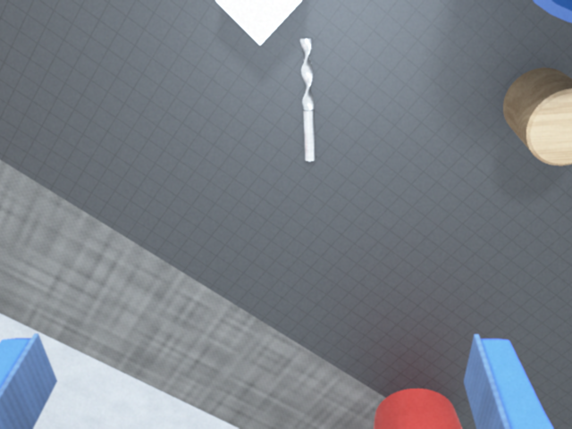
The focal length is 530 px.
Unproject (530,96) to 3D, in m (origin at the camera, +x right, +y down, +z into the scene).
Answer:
(0.102, -0.049, 0.216)

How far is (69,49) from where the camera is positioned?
0.254 metres

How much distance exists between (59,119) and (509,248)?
0.240 meters

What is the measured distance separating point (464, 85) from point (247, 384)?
22.4 centimetres

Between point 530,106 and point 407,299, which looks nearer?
point 530,106

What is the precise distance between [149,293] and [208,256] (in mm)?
46

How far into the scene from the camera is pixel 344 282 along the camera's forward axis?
0.300m

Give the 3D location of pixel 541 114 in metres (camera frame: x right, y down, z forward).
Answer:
(0.101, -0.040, 0.206)

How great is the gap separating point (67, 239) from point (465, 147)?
0.219 meters

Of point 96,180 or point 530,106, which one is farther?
point 96,180

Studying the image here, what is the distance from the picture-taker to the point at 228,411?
0.358m

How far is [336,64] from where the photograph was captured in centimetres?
24.4

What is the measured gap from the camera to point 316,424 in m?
0.356

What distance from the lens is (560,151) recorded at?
21.2 cm

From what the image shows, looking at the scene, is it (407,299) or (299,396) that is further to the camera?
(299,396)

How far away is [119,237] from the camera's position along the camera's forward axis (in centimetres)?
30.1

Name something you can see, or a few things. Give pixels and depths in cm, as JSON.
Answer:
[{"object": "cylinder", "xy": [556, 116], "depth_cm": 20.6}]

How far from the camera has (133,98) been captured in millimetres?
262
